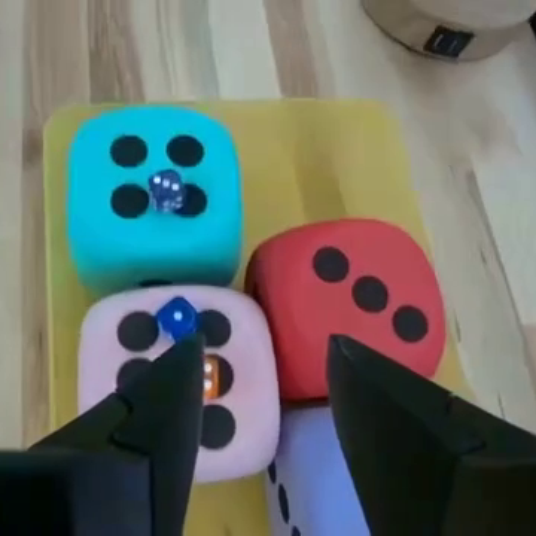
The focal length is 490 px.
Relative to the jaws, the side-to-side position of the cyan die @ <154, 197> is 4 cm left.
Along the gripper's pointing direction, the cyan die @ <154, 197> lies ahead of the fingertips by 11 cm.
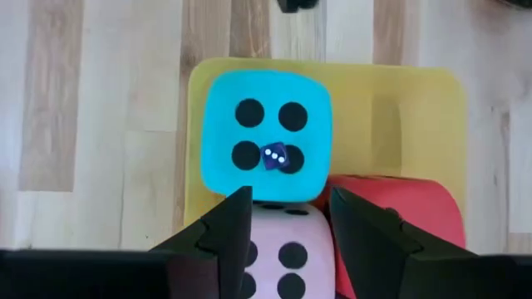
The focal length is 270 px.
Relative to the jaws, the side-to-side position of the yellow tray @ <416, 108> is 13 cm right.
Along the gripper's pointing direction, the cyan die @ <265, 136> lies ahead of the fingertips by 6 cm.
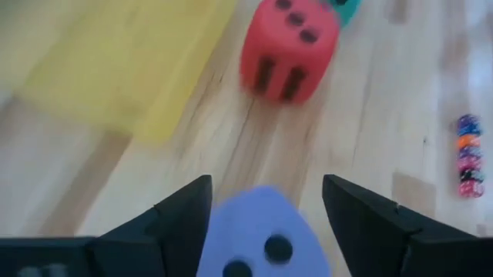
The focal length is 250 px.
Along the gripper's pointing direction, the die @ <262, 238> lies ahead of the fingertips by 2 cm.
